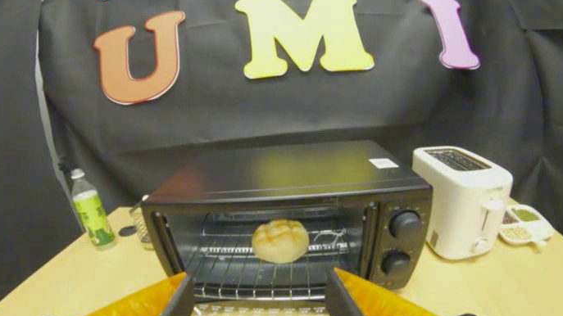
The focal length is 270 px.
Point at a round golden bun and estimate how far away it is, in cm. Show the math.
Location: (279, 241)
Opposite edges: (251, 241), (309, 241)
Apparent span = 309 − 251 = 58 px
True span ≈ 7.0 cm
Depth = focal length × true span ÷ apparent span = 270 × 7.0 ÷ 58 = 32.6 cm
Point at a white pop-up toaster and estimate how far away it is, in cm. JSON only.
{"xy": [463, 200], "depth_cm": 29.6}
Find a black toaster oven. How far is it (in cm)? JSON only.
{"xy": [293, 190], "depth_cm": 26.4}
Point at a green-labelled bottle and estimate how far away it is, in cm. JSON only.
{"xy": [92, 209], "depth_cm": 47.2}
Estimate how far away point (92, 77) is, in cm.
65.5
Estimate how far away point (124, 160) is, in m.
0.713
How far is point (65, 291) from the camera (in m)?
0.357
